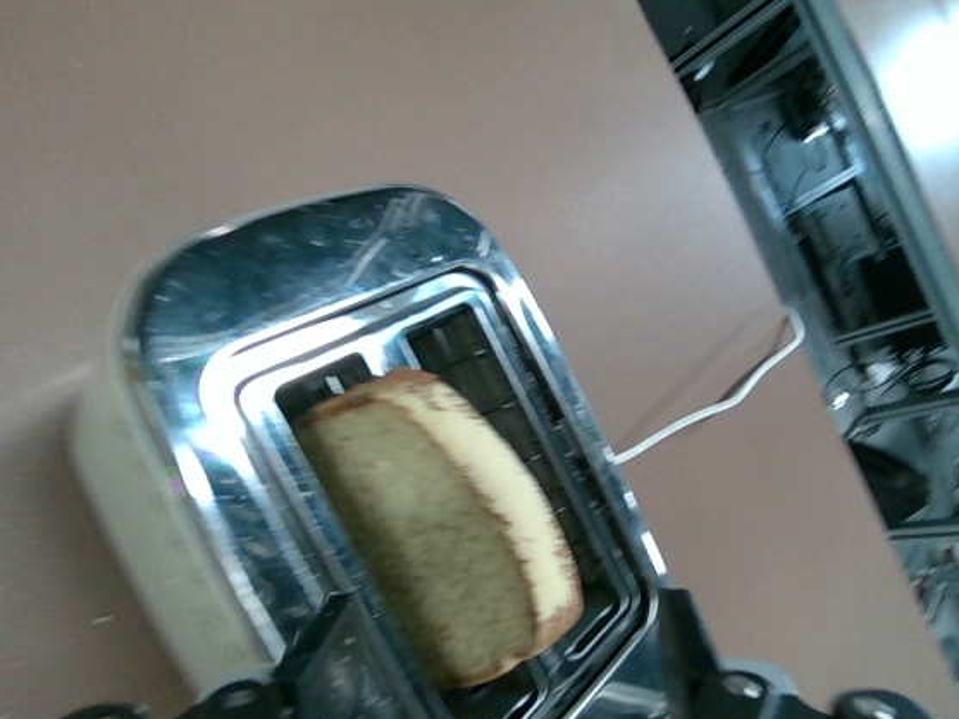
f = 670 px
Spin the picture a full turn in its own plane. Which side of the bread @ <443, 540> is the toaster @ <259, 301> on then, left or right? Answer: left
Suppose the bread @ <443, 540> and the toaster @ <259, 301> swapped spots. In the image, which side of the bread @ <443, 540> would the toaster @ <259, 301> then be on: right or left? Answer: right
Rotating the picture 90 degrees counterclockwise, which would sit farther right, the toaster @ <259, 301> or the bread @ <443, 540>? Answer: the bread
In a y-up frame laid over the photo, is the y component of the offset vector from the toaster @ <259, 301> toward the bread @ <443, 540> negative or positive? Answer: negative
